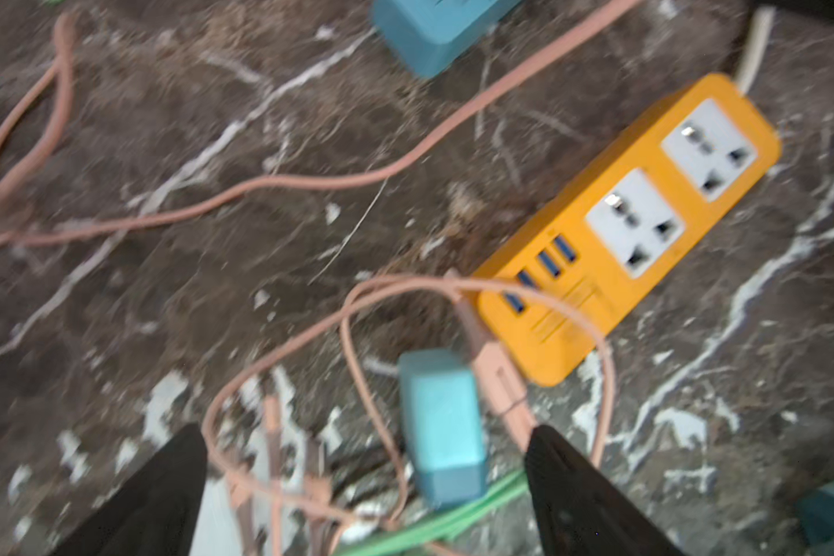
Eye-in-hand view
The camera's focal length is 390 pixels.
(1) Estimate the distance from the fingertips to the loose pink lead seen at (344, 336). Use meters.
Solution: About 0.090 metres.
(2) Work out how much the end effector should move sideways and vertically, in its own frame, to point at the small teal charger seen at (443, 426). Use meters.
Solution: 0.029 metres to the right; 0.043 metres down.
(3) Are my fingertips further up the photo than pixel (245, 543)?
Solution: Yes.
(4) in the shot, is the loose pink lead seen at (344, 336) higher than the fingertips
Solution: Yes.
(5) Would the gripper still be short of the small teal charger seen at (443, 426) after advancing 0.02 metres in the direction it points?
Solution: Yes.
